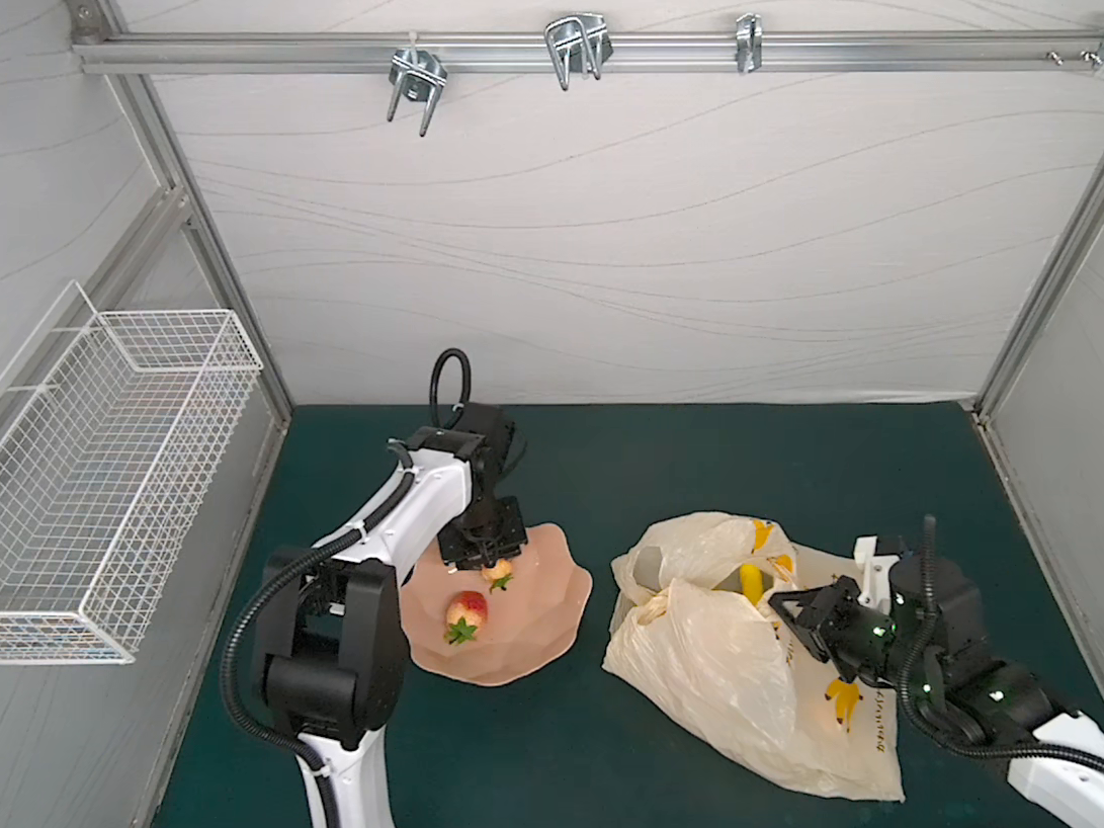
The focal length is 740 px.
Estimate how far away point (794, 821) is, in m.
0.83
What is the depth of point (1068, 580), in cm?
108.9
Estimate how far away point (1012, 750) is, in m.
0.55
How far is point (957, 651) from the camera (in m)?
0.60
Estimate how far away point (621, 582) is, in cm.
99.0
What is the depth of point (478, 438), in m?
0.72
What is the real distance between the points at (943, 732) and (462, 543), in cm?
52.6
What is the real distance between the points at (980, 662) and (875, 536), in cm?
18.3
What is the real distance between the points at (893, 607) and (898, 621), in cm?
1.1
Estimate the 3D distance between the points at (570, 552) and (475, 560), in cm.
16.8
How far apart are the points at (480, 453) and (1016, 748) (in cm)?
51.0
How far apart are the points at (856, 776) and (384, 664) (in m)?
0.55
